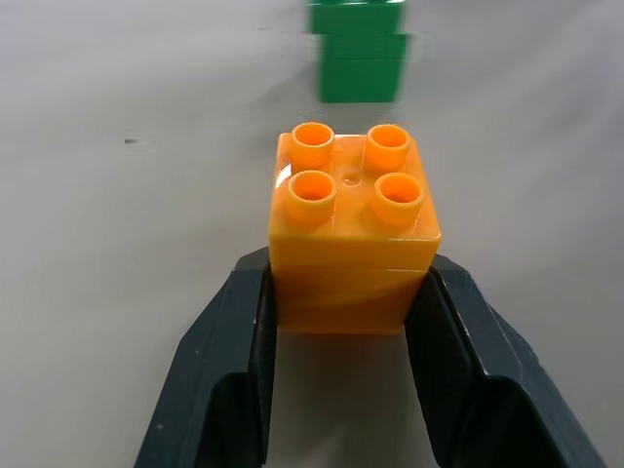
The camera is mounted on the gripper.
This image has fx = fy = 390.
Give me the depth of pixel x=193, y=347. Answer in inches. 2.5in
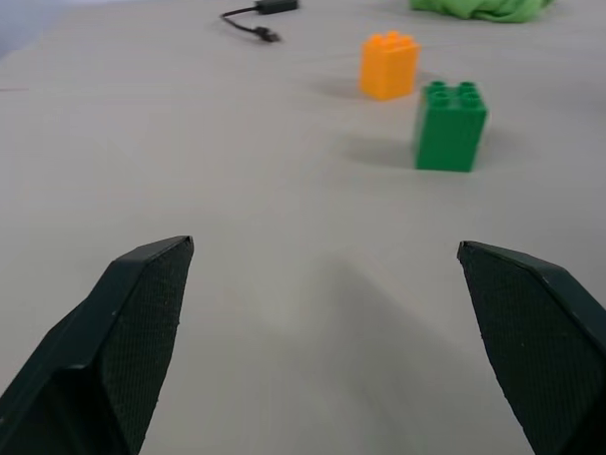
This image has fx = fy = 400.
Give me the depth of pixel x=452, y=4. Answer in inches. 18.8in
